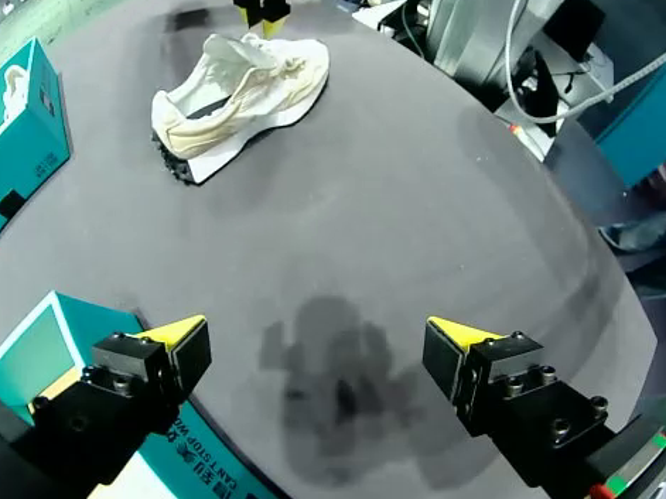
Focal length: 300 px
I need the actual distance from the sneaker at [243, 105] to the spot at [372, 61], not the on-screen one. Give it in millimeters. Roughly is fine. Leave out the unit. -> 279
How far from the spot at [308, 241] is the spot at [317, 375]? Give it in millimeters. Roughly is fine. Leave out the unit. -> 151
Which is farther out, the spot at [398, 279] or the spot at [372, 61]? -> spot at [372, 61]
Estimate how far the spot at [398, 279] lies from the spot at [266, 181] in the physical scene. Give it in millimeters. Roughly is fine. Leave out the unit. -> 199
Given the spot at [266, 181] and the spot at [317, 375], return the one farther from the camera. -> spot at [266, 181]
Quick one: depth of the sneaker at [243, 105]? Give it in millimeters. Roughly is fine. Leave out the unit. -> 306
